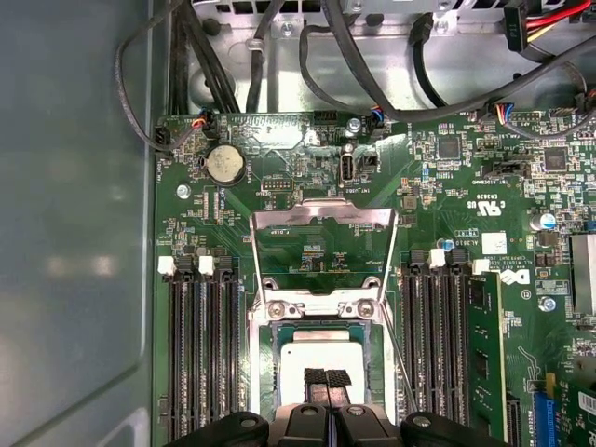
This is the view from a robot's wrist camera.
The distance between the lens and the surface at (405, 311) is 19.4 centimeters.
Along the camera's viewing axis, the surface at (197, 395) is 19.3 centimeters out.
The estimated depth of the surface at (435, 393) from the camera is 19.1 centimeters.
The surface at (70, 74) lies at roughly 13.6 centimeters from the camera.
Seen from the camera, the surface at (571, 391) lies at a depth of 16.9 centimeters.
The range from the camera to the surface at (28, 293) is 11.3 centimeters.
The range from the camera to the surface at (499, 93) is 19.4 centimeters.
